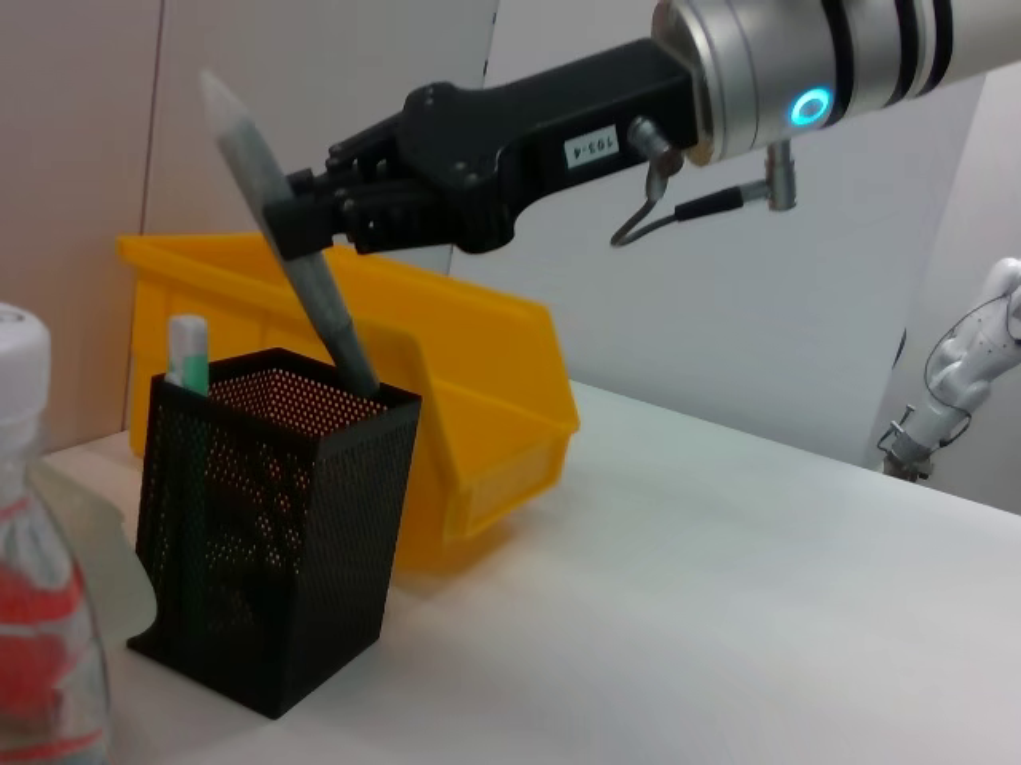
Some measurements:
Q1. How wide do my fingers need to spread to hold the pen holder near x=275, y=482? (in centimeters) Roughly is fine. Write numbers in words.
A1. Ten centimetres

